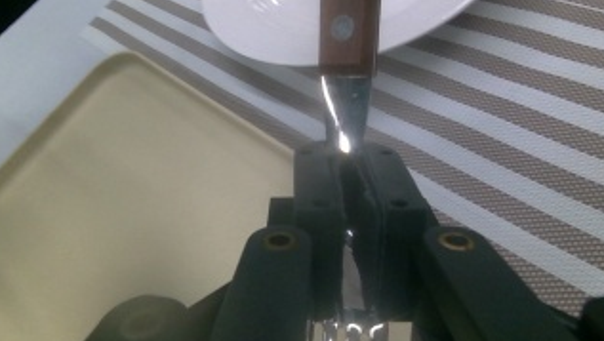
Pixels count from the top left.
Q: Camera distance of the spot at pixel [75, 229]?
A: 273 mm.
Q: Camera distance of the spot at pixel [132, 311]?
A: 60 mm.
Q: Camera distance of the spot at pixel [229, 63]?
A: 290 mm.
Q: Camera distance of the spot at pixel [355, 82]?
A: 79 mm.
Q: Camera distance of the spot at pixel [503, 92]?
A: 207 mm.
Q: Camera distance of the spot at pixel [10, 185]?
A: 316 mm.
